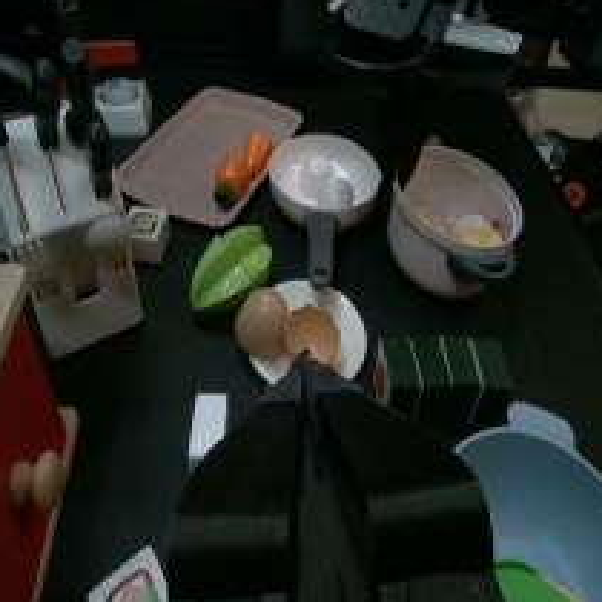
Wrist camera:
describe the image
A dark gripper reaches over a black table set with toy kitchen items, including a pan, a pot, a tray, a knife block and pretend food.

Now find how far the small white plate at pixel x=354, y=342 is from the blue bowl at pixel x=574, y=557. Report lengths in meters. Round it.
about 0.18 m

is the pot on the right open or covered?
It's open, with food visible inside.

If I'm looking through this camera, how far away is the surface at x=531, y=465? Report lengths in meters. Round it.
about 0.28 m

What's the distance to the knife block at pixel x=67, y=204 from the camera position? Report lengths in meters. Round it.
about 0.30 m

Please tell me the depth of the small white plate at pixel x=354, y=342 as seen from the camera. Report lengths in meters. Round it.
about 0.37 m

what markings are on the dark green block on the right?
It has thin pale lines running across it, splitting it into sections.

